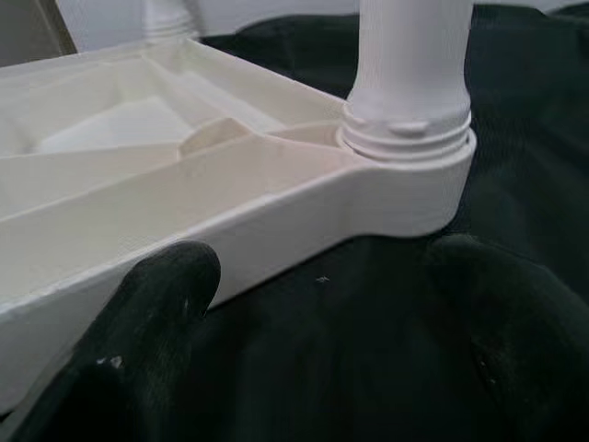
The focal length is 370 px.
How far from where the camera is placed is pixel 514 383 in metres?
0.069

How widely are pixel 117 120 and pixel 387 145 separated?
22.7cm

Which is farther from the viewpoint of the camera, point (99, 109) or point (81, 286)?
point (99, 109)

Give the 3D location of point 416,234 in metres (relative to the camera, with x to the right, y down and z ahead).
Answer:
(0.049, 0.007, 0.147)

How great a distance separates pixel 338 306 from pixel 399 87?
0.250ft

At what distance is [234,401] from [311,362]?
0.024 meters

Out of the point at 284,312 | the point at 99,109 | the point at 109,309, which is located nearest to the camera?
the point at 109,309

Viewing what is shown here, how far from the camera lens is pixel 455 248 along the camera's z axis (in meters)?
0.087

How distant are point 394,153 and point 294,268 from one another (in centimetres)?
5.5

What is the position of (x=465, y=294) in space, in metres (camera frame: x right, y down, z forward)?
(0.039, 0.017, 0.083)

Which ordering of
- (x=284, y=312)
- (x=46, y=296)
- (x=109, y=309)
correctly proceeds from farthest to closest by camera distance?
(x=284, y=312) → (x=46, y=296) → (x=109, y=309)

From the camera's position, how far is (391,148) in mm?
129

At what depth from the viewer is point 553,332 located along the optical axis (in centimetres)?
6.2

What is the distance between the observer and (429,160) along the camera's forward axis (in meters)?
0.130

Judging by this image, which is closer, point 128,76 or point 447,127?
point 447,127

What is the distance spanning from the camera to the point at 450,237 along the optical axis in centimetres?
9.2

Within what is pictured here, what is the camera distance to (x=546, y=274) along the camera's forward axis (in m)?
0.070

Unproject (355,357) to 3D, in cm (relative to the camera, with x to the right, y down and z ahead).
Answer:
(1.9, 4.2, 11.0)

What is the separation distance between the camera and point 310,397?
0.102m

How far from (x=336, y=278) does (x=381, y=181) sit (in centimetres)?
3.9

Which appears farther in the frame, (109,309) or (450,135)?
(450,135)

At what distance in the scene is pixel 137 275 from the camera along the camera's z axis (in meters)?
0.075
